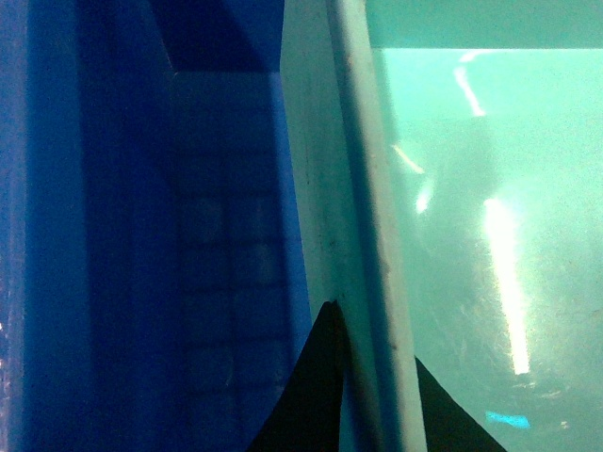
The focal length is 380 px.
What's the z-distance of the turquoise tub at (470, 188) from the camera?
about 165 millimeters
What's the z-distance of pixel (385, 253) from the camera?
about 63 millimeters
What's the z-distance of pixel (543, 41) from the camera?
about 179 millimeters
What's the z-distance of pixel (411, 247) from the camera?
about 158 millimeters
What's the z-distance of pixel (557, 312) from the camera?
about 162 millimeters
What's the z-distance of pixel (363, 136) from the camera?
about 61 millimeters
